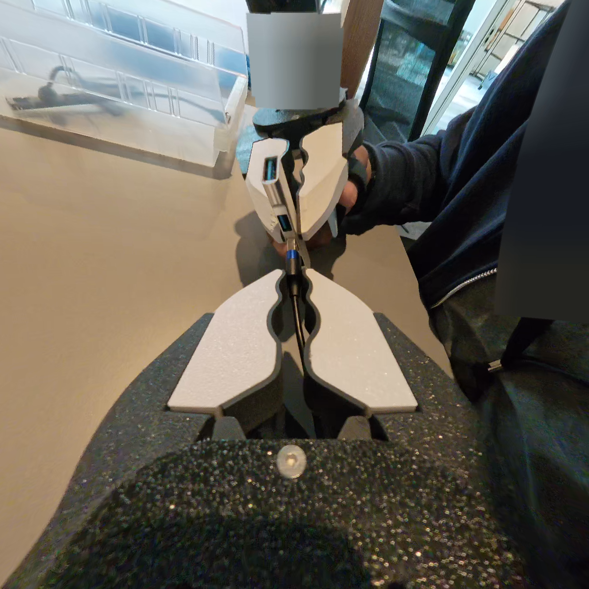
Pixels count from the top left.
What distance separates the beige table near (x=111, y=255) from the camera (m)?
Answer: It's about 0.211 m away.
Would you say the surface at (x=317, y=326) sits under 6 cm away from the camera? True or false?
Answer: false
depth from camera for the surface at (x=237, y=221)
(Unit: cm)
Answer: The surface at (x=237, y=221) sits about 27.5 cm away.
